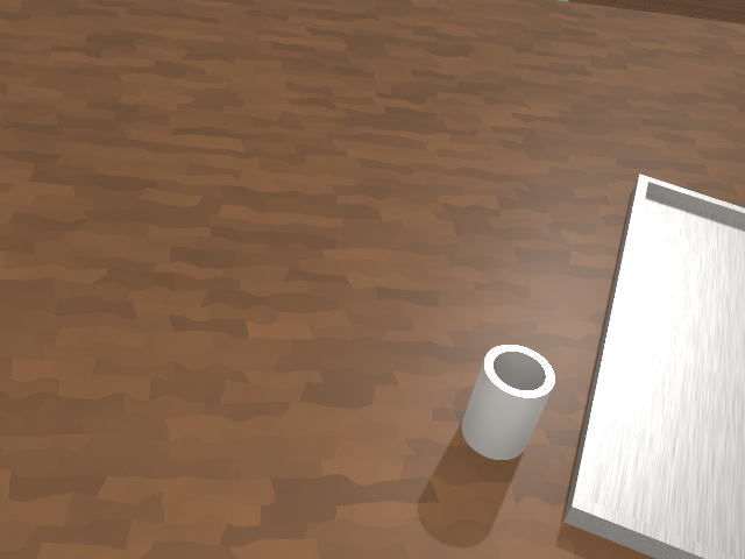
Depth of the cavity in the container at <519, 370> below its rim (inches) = 1.5
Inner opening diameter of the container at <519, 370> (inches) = 0.9
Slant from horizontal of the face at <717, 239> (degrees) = 0
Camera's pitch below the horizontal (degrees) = 39
